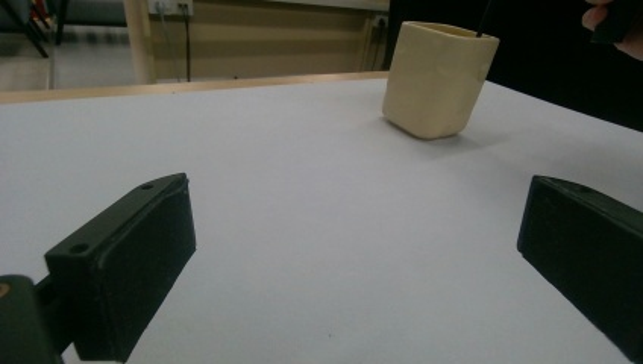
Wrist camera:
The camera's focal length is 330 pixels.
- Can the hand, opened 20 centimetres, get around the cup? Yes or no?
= yes
